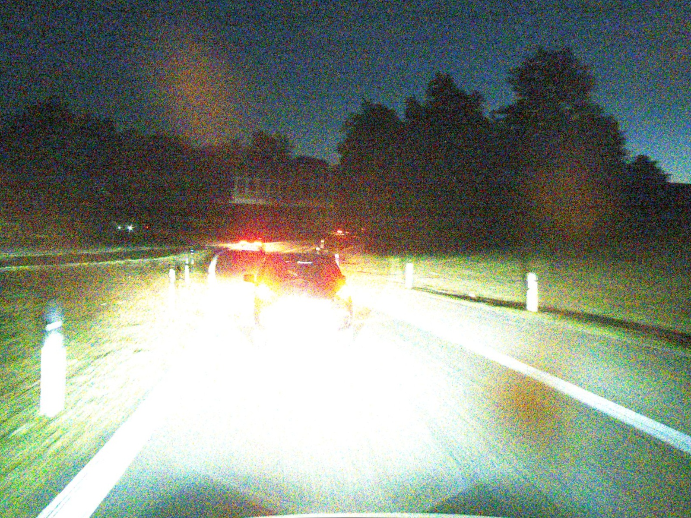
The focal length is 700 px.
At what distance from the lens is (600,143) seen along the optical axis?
5276 centimetres

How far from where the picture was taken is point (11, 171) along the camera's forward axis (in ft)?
248

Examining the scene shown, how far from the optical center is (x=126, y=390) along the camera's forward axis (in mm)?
7682

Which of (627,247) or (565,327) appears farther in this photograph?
(627,247)

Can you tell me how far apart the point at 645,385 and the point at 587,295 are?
17.8 m

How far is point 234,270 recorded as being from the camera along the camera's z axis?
3867 centimetres

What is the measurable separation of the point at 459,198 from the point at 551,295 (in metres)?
22.2

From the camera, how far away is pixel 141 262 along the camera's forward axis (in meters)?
41.8

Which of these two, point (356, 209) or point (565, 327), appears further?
point (356, 209)

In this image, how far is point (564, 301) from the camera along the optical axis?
24.1 metres

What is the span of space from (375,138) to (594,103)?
59.7ft

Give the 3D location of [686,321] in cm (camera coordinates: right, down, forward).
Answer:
(860, 151, 1757)

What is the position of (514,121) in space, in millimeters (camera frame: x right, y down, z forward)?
(12232, -9512, 50409)

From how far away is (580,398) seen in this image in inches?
290

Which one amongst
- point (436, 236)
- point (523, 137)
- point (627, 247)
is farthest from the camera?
point (436, 236)

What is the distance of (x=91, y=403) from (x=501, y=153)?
148ft

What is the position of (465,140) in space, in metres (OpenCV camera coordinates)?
(8.65, -8.15, 50.26)

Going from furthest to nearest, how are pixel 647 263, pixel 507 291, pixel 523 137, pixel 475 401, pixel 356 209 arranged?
pixel 356 209, pixel 523 137, pixel 647 263, pixel 507 291, pixel 475 401

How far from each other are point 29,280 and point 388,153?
3063 cm

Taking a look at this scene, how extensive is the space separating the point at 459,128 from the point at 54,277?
1136 inches

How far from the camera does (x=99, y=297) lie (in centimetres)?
2193

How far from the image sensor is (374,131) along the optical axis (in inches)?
2382

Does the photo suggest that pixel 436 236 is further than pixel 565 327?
Yes
